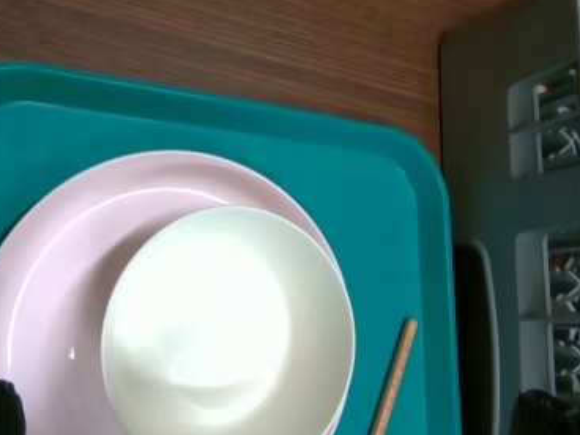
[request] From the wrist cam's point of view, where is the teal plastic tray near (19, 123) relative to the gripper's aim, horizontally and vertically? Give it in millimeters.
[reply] Left 118 mm and up 10 mm
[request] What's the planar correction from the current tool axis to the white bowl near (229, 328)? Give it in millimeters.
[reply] Left 20 mm and down 93 mm
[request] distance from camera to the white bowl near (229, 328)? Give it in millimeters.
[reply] 268 mm
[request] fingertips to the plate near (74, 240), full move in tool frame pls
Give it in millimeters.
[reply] Left 89 mm, down 37 mm and forward 140 mm
